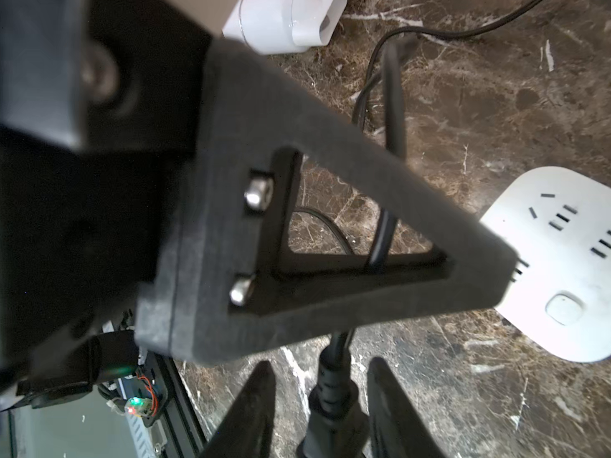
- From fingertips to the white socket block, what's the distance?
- From the end effector fingertips to the white socket block it is 18.5 centimeters.
